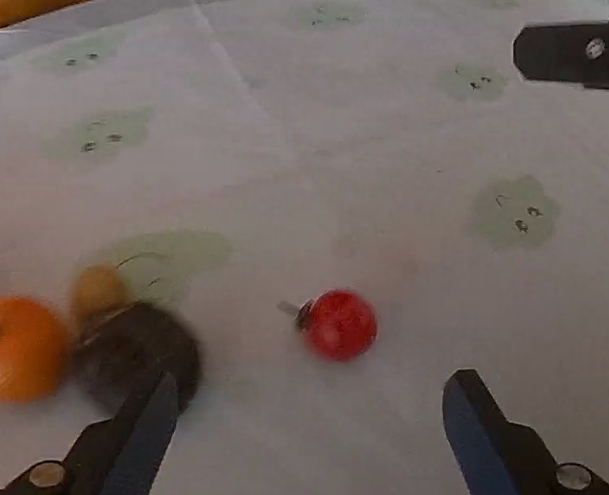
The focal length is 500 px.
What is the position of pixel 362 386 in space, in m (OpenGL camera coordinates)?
(0.022, -0.052, -0.180)

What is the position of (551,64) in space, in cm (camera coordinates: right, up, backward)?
(7.5, 5.5, -12.9)

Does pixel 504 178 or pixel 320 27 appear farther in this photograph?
pixel 320 27

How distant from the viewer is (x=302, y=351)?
7.38 inches

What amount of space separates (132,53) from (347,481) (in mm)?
290

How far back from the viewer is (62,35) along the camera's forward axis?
31.8 centimetres

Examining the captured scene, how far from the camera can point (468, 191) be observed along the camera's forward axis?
247 millimetres

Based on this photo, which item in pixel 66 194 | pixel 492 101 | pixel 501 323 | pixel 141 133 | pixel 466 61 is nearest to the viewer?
pixel 501 323

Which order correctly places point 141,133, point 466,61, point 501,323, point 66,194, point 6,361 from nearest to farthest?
point 6,361, point 501,323, point 66,194, point 141,133, point 466,61

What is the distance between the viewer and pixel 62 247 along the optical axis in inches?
8.16

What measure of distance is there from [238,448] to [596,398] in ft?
0.491

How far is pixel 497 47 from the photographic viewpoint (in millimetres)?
349

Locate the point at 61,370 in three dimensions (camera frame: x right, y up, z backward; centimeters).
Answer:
(-8.6, -4.4, -15.6)

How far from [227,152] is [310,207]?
56 mm

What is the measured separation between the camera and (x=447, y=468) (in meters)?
0.161

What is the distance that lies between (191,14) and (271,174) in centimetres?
18.3

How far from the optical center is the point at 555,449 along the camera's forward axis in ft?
0.542

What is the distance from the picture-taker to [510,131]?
28.2cm

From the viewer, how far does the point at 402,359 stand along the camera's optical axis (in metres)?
0.188

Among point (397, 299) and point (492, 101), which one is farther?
point (492, 101)

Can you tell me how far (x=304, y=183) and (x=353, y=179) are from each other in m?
0.025

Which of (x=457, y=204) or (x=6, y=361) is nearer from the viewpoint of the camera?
(x=6, y=361)

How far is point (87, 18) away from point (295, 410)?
0.336 metres
